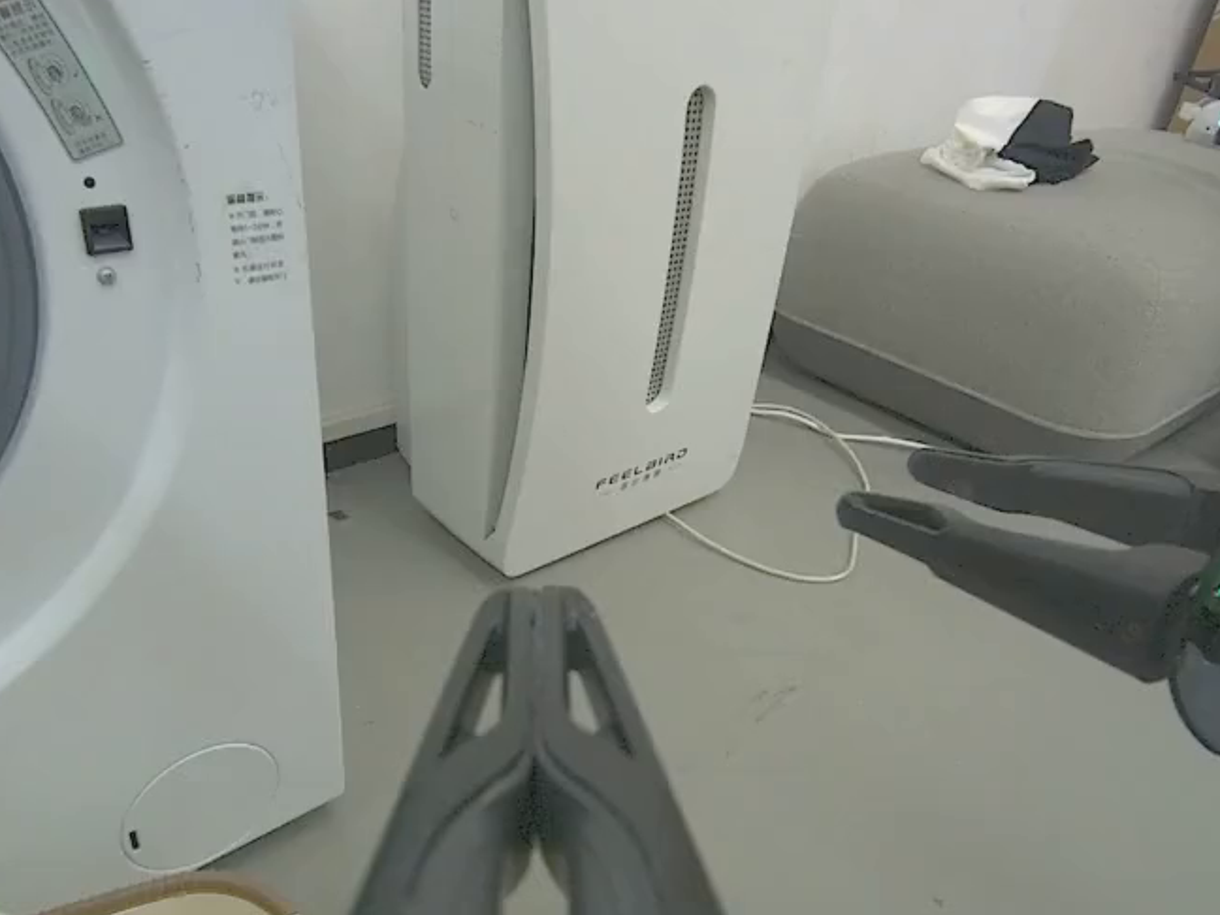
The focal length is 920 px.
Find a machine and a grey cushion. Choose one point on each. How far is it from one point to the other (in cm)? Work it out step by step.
Machine: at (616, 64), depth ≈ 74.2 cm
Grey cushion: at (1043, 315), depth ≈ 125.8 cm
Offset across the image ≈ 63.7 cm
Depth offset = 125.8 − 74.2 = 51.6 cm
Straight-line distance = √(offset across the image² + depth offset²) = √(63.7² + 51.6²) = 82.0 cm
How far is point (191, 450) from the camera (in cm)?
50.7
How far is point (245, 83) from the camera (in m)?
0.429
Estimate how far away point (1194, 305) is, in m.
1.167
